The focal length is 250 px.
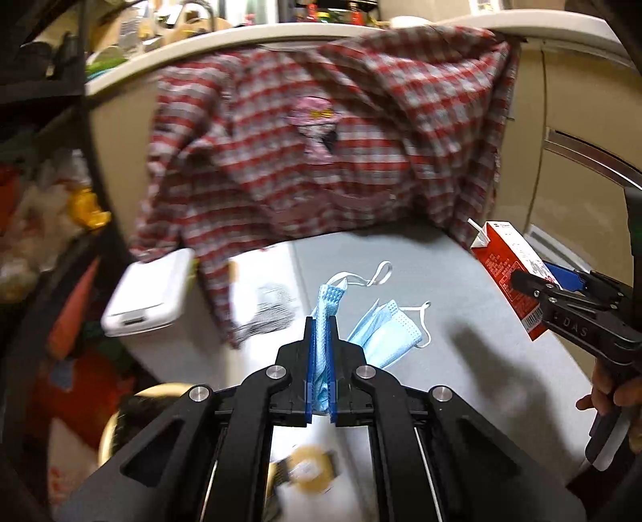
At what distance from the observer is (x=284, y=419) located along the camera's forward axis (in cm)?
6.3

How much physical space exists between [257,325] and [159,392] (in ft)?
0.65

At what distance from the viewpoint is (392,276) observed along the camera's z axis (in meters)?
0.46

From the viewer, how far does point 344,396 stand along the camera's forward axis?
0.223 ft

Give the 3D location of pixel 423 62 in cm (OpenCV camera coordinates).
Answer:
(18.1, -35.6, 30.7)

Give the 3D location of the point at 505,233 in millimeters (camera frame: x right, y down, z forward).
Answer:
(181, -28, 194)

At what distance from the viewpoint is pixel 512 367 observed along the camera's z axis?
0.26m

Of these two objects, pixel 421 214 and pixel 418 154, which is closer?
pixel 418 154

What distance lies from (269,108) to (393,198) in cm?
33.0

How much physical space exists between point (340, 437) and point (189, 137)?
560 mm

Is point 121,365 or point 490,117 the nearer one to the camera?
point 490,117

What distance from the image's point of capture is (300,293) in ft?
1.40

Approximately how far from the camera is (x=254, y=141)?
471 millimetres

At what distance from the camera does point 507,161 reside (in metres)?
0.33

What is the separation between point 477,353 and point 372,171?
1.239ft

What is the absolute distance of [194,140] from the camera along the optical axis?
41.5 cm

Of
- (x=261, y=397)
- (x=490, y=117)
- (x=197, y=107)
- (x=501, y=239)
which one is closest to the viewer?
(x=261, y=397)
